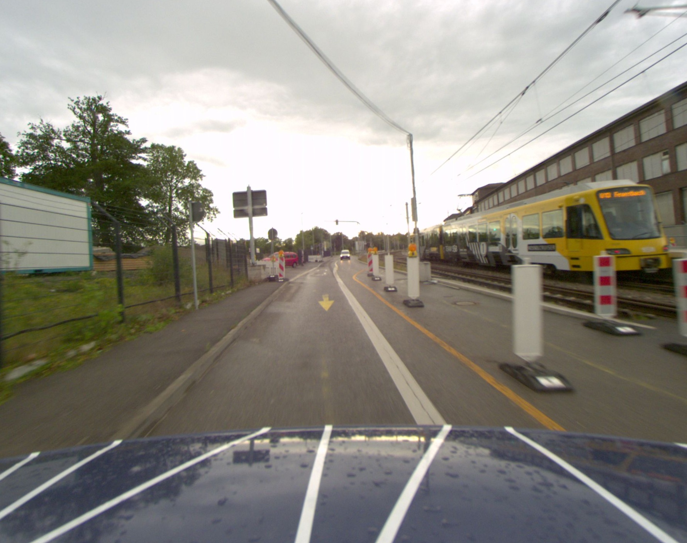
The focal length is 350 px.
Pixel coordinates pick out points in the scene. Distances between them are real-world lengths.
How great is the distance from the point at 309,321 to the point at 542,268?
12.8m

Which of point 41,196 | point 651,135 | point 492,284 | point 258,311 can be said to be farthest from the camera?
point 651,135

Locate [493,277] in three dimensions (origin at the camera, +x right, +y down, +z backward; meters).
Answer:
(7.27, 0.26, -17.50)

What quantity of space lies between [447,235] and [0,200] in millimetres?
27876

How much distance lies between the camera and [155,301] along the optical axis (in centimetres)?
923

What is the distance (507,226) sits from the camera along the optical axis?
1925cm

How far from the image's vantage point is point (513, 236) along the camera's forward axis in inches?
741

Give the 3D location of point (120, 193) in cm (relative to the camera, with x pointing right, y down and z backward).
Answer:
(-2847, -998, -4317)

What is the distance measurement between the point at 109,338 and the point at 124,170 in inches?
2188

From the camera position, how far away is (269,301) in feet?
36.5

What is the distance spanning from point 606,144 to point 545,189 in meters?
16.5

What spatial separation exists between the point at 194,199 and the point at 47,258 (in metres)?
52.8

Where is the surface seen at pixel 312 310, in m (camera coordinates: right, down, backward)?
(-0.89, 1.08, -9.91)

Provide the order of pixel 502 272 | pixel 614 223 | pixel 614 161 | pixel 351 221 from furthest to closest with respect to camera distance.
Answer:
1. pixel 351 221
2. pixel 614 161
3. pixel 502 272
4. pixel 614 223

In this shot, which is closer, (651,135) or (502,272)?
(502,272)

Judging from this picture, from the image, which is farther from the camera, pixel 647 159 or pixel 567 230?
pixel 647 159

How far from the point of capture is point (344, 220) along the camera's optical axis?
194 ft

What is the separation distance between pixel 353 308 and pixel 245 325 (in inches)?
135

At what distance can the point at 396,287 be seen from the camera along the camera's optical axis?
1479 centimetres

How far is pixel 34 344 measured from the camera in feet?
15.9

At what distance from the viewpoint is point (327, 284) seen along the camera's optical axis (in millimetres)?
17252

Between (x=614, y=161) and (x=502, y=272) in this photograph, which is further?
(x=614, y=161)

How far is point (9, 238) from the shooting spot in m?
9.65
